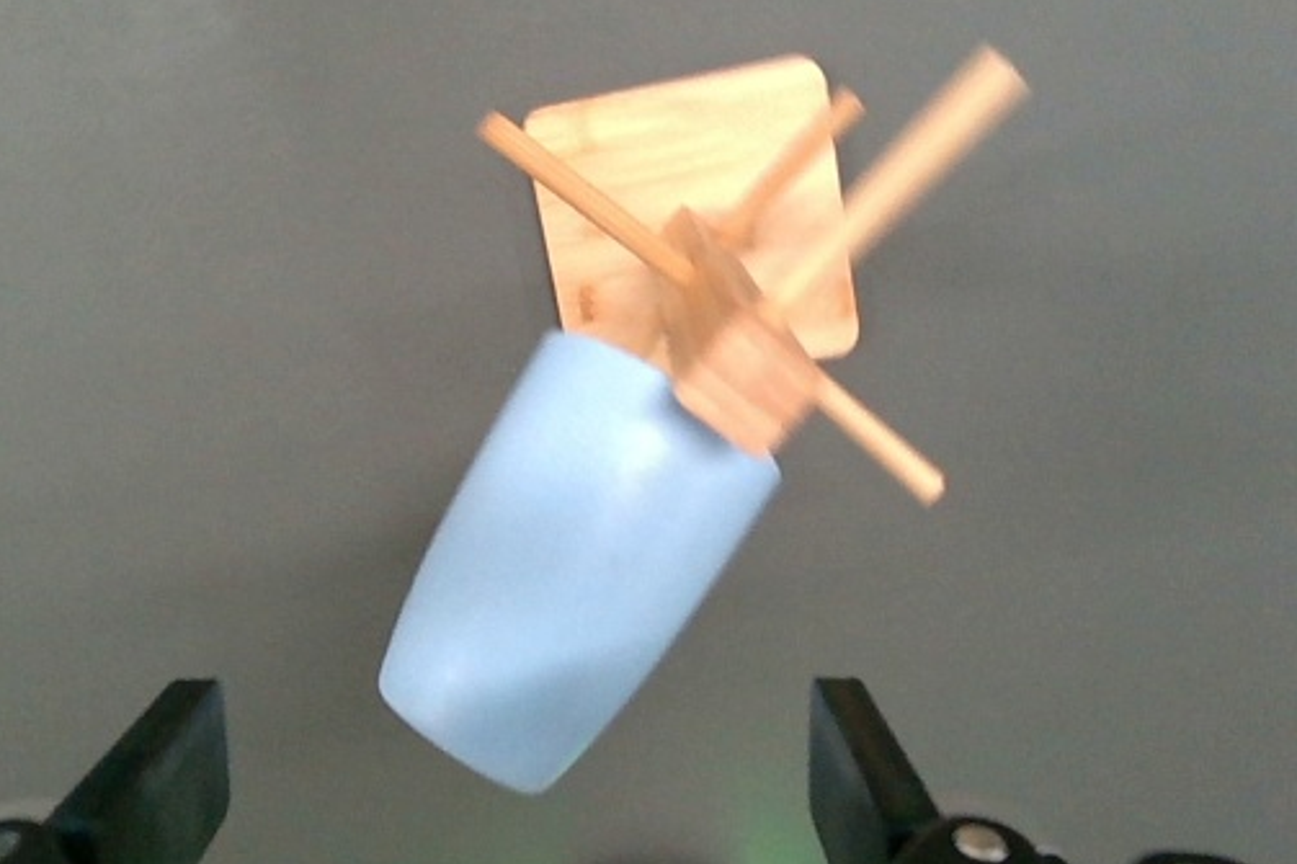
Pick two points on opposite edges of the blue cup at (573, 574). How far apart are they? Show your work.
Actual size ~ 6.6 cm
Opposite edges: (455, 498), (672, 638)
Size in pixels = sqrt((672 - 455)**2 + (638 - 498)**2) = 258 px
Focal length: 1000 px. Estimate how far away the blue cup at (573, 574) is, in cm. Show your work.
Distance from the camera = focal length * actual size / size in pixels = 1000 * 6.6 / 258 = 25.6 cm
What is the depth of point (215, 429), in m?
0.59
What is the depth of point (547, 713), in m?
0.24
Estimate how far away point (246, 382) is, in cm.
58.5
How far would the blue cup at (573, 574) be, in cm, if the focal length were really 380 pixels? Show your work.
Distance from the camera = focal length * actual size / size in pixels = 380 * 6.6 / 258 = 9.7 cm
